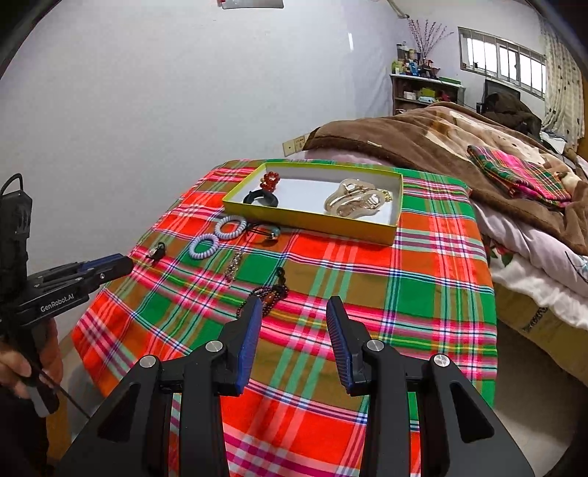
> What distance is there between the clasp located at (x=355, y=204) and the spot at (x=400, y=98)?
My estimate is 2260 mm.
> Tell me the distance between the camera and the clasp located at (x=355, y=204).
309 mm or so.
> What depth does the camera see the spot at (x=309, y=424) at?
145 mm or so.
> Could you estimate how far the spot at (x=293, y=354) is from the camera?
About 197 mm.
> distance camera the spot at (x=246, y=252)
Maybe 309 mm.
